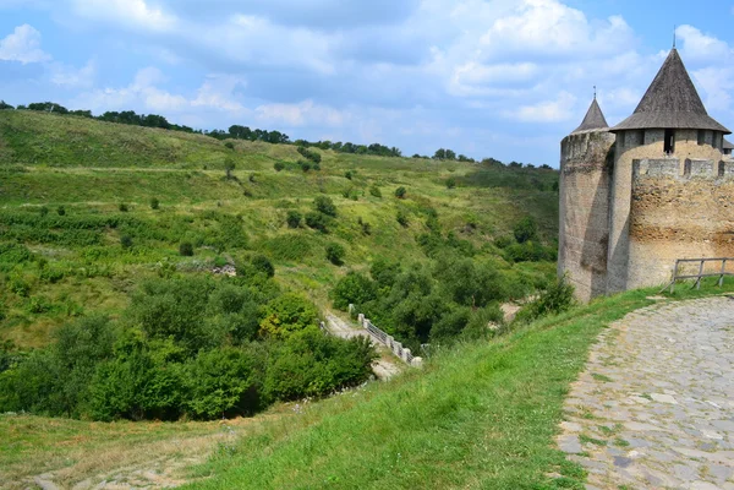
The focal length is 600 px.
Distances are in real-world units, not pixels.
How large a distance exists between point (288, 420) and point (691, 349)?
5.84m

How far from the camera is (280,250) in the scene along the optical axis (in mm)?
45094

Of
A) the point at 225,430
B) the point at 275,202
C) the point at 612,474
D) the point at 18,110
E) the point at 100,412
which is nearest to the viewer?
the point at 612,474

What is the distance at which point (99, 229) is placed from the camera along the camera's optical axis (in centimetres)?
3966

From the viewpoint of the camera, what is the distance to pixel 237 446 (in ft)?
27.7

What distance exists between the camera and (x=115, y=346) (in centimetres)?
2011

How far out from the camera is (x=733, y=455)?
4758 millimetres

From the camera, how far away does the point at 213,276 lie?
3506 centimetres

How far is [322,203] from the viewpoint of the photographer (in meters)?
53.2

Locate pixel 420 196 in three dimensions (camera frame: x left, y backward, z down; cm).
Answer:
(-624, -7050, -566)

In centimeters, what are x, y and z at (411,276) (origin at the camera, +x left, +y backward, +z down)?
(-260, -3500, 182)

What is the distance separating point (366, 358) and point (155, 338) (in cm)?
776

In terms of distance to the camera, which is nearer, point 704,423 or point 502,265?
point 704,423

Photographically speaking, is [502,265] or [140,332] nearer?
[140,332]

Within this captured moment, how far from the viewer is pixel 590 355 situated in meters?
7.59

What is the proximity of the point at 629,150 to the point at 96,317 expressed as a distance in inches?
751

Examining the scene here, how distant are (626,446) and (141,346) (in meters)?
18.4

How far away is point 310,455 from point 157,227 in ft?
125

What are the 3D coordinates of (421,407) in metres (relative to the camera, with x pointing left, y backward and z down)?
(-0.57, -6.29, 1.70)

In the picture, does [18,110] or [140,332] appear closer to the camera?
[140,332]

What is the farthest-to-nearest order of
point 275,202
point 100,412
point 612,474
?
1. point 275,202
2. point 100,412
3. point 612,474

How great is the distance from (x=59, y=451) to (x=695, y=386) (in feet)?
33.6

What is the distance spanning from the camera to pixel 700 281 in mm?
13664
